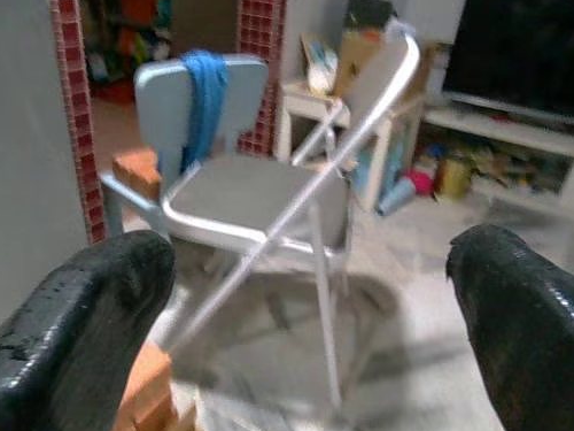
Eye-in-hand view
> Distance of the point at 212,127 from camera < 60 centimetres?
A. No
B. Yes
A. No
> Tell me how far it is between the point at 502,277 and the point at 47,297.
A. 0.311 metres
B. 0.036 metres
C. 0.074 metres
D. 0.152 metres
C. 0.074 metres
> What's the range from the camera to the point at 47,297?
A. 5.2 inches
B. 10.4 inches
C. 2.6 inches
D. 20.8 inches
C. 2.6 inches
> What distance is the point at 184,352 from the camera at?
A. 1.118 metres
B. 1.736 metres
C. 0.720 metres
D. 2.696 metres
A. 1.118 metres
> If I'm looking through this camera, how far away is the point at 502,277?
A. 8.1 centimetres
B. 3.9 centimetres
A. 8.1 centimetres
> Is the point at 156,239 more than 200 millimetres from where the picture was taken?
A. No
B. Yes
A. No
